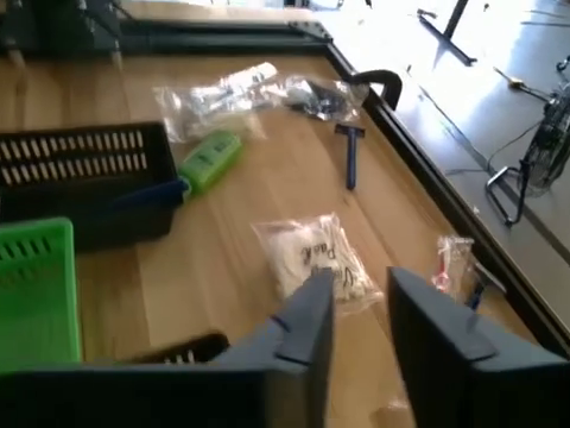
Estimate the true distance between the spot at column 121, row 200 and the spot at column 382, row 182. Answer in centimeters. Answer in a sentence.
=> The estimated distance from the spot at column 382, row 182 to the spot at column 121, row 200 is 27.8 cm.
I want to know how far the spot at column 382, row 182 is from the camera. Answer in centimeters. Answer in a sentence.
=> The spot at column 382, row 182 sits 44.7 cm from the camera.
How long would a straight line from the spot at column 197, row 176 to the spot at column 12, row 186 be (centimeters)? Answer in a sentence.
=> The segment joining the spot at column 197, row 176 and the spot at column 12, row 186 has a length of 15.7 cm.
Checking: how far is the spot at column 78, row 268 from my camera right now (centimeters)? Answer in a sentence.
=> The camera's distance to the spot at column 78, row 268 comes out to 32.8 cm.
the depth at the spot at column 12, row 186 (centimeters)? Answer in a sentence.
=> From where the picture was taken, the spot at column 12, row 186 is about 36.5 cm away.
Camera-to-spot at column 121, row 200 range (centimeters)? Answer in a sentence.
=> The camera sees the spot at column 121, row 200 at a depth of 31.6 cm.
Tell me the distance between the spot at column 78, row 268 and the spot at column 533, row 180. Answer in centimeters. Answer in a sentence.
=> The spot at column 78, row 268 and the spot at column 533, row 180 sit about 187.1 cm from each other.
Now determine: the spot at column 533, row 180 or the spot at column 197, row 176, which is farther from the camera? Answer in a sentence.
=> Ranking the spot at column 533, row 180 and the spot at column 197, row 176 by depth, the farther comes out as the spot at column 533, row 180.
